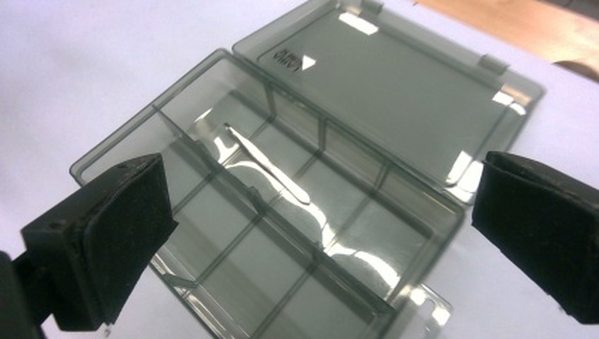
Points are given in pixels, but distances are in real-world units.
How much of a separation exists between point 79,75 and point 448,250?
33.6cm

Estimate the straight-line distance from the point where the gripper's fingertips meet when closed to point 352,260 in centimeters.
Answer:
9.7

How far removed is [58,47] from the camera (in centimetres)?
29.7

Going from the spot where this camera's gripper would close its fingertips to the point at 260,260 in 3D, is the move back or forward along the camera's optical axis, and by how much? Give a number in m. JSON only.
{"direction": "forward", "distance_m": 0.083}

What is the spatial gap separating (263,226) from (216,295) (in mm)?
51

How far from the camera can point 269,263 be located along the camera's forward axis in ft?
0.637

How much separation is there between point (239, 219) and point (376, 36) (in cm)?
19.7

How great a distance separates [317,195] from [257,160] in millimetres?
52

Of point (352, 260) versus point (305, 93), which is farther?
point (305, 93)

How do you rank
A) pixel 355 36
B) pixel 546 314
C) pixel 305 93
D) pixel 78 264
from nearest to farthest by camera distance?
pixel 78 264, pixel 546 314, pixel 305 93, pixel 355 36

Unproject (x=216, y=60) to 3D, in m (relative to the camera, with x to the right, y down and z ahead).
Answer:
(-0.060, -0.080, 0.225)

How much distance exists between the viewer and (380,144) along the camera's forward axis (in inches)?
8.93

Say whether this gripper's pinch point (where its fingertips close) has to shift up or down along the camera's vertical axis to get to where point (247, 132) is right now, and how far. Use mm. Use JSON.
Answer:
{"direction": "up", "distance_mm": 35}

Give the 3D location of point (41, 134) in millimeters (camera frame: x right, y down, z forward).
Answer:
(-213, -28, 252)

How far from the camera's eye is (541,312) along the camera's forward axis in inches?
6.87

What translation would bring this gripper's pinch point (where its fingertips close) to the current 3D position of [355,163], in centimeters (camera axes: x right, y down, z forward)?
(3.0, -1.1, 10.2)

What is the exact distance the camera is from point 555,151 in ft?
0.707

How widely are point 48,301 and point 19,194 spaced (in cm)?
24.0

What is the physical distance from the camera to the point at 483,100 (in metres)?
0.233

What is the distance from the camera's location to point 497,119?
8.89 inches

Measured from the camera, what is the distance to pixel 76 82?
275 millimetres

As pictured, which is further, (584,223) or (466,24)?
(466,24)

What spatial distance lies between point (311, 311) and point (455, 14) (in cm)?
30.1

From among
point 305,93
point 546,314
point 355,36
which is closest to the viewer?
point 546,314

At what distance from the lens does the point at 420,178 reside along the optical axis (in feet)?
0.638

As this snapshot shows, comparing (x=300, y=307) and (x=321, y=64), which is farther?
(x=321, y=64)

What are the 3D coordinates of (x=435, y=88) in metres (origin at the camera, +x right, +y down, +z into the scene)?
(0.108, -0.064, 0.242)
